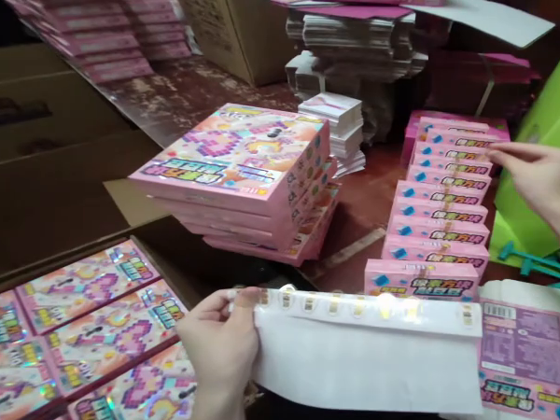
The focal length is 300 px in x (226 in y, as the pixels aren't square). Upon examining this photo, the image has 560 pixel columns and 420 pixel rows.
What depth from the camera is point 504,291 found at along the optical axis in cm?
38.7

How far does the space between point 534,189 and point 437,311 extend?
0.197 meters

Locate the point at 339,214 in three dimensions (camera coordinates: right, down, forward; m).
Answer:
(0.118, 0.011, 0.592)

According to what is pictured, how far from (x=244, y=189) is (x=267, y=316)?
6.23 inches

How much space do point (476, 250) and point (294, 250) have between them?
23.5cm

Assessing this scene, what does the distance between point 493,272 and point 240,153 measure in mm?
482

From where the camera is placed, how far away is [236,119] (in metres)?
0.380

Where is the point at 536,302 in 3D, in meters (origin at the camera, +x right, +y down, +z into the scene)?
(0.385, 0.192, 0.360)

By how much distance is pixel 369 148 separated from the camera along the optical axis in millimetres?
721

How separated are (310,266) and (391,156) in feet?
1.370

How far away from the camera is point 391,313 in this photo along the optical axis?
0.239m

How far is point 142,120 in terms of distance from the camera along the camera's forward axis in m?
0.959

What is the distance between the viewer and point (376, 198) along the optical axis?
2.018 feet

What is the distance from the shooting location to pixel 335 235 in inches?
22.37

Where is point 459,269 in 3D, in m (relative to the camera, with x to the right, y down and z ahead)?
(0.206, 0.093, 0.303)

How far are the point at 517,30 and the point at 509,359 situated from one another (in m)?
0.672

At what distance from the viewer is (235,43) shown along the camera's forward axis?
0.924 meters

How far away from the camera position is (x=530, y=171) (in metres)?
0.252
